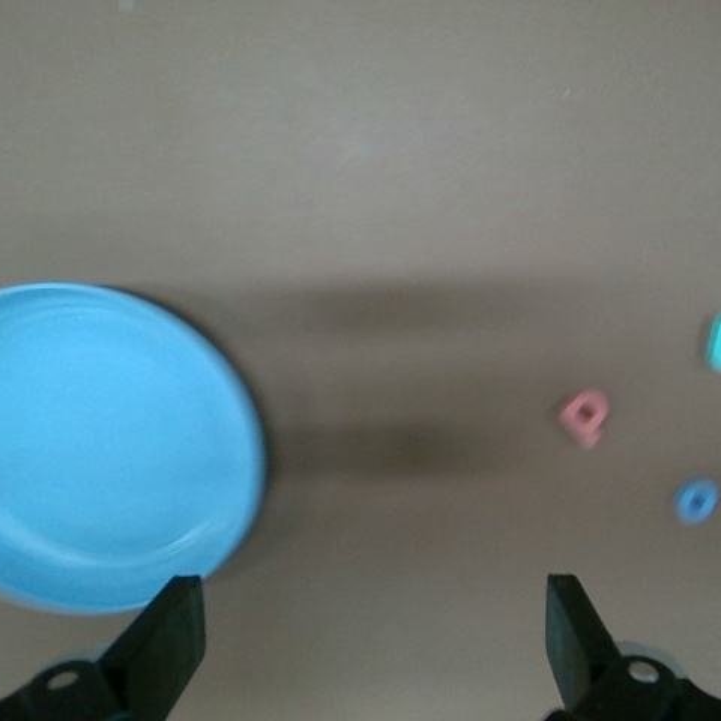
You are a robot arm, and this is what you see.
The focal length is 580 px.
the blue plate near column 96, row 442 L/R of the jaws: left
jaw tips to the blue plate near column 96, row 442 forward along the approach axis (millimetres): 180
